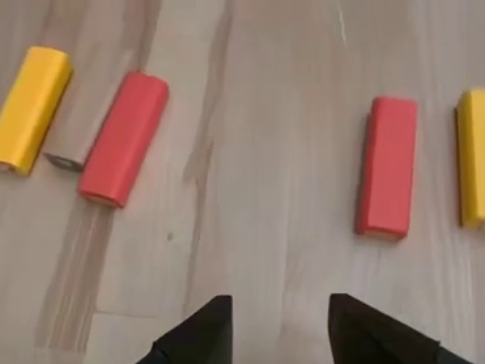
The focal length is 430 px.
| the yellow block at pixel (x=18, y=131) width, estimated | 3 cm |
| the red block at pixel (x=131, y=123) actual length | 8 cm |
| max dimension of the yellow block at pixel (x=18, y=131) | 8 cm |
